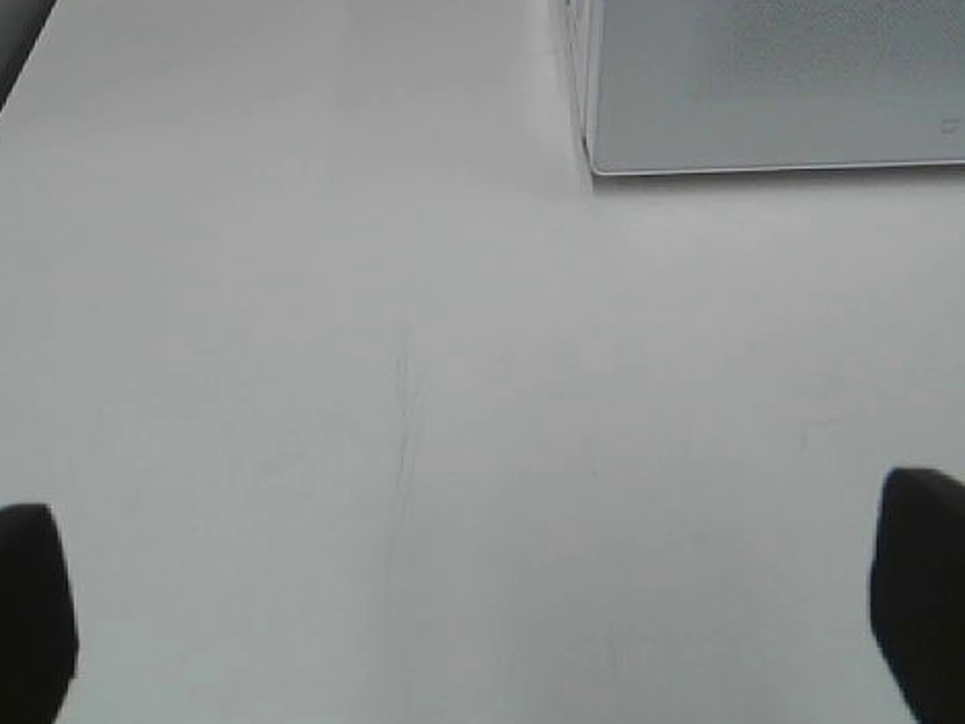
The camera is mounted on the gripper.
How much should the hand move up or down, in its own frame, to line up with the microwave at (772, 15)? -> 1.4 in up
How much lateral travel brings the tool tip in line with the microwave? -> 5.3 in to the right
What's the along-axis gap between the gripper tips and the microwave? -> approximately 14.4 in
